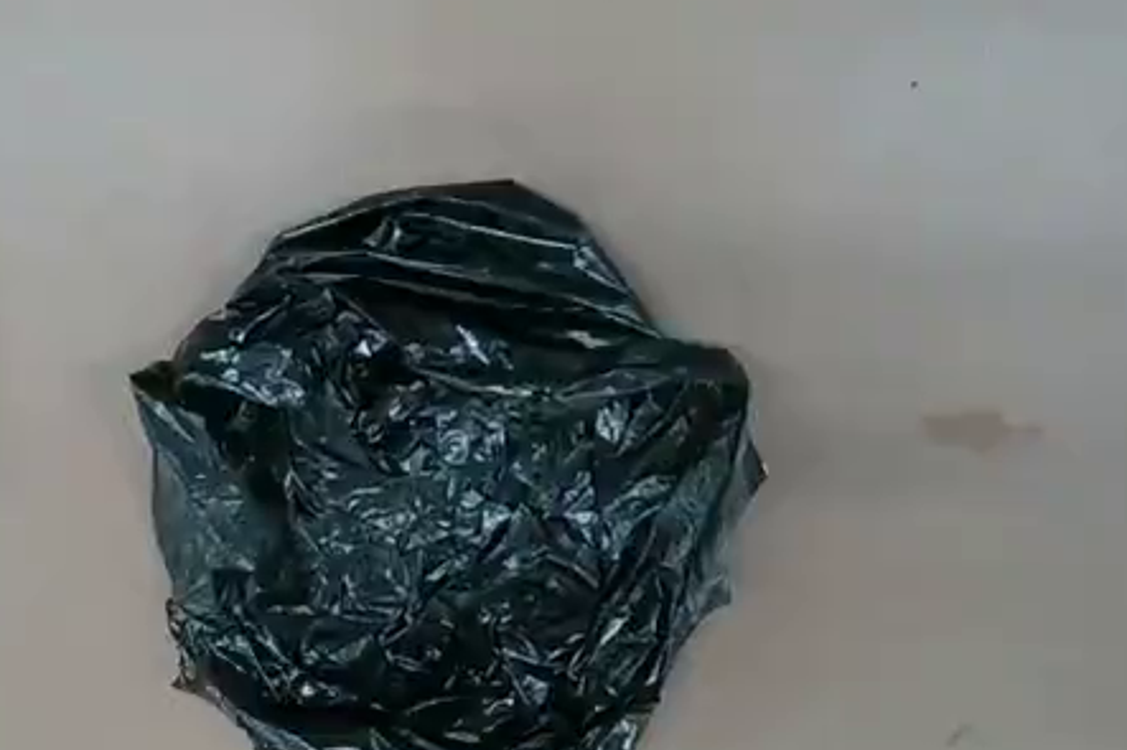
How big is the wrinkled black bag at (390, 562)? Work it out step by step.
Real size: about 32.9 cm
Opposite edges: (242, 728), (632, 293)
Size in the image = sqrt((632 - 242)^2 + (728 - 293)^2) = 584 px
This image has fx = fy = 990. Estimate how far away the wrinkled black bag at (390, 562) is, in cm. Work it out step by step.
Distance = focal length * real size / size in the image = 990 * 32.9 / 584 = 55.8 cm
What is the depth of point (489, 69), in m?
0.50
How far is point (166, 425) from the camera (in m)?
0.51
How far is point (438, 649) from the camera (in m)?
0.60
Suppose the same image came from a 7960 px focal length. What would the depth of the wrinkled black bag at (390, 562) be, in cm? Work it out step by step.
Distance = focal length * real size / size in the image = 7960 * 32.9 / 584 = 448.4 cm
